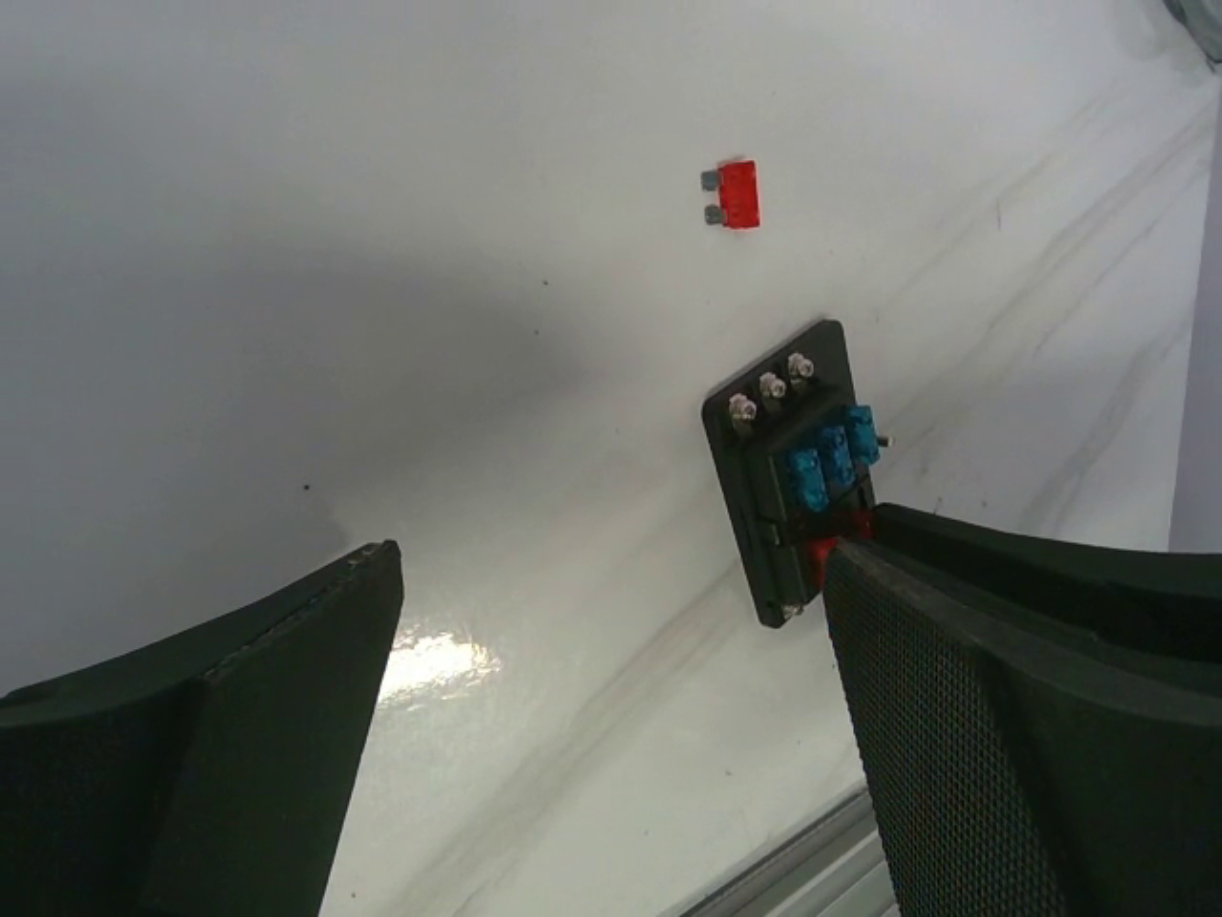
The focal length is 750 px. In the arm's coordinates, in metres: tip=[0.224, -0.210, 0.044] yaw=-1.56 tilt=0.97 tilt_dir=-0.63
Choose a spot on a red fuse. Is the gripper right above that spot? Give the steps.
Red fuse: at (736, 186)
Where the gripper would land: (481, 519)
Offset right in the picture ≈ 0.084 m
Offset up in the picture ≈ 0.086 m
Picture right, in the arm's axes = (cos(yaw), sin(yaw)) = (cos(-1.56), sin(-1.56)) = (0.011, -1.000)
Picture up, in the arm's axes = (-sin(yaw), cos(yaw)) = (1.000, 0.011)
Move = offset right × picture right + offset up × picture up = 0.084 × (0.011, -1.000) + 0.086 × (1.000, 0.011) = (0.087, -0.083) m
Target = tip + move = (0.224, -0.210) + (0.087, -0.083) = (0.311, -0.293) m
Length of the move = √(0.087² + (-0.083)²) = 0.120 m
Lined up (within 0.02 m)? 0.120 ≥ 0.02, so no
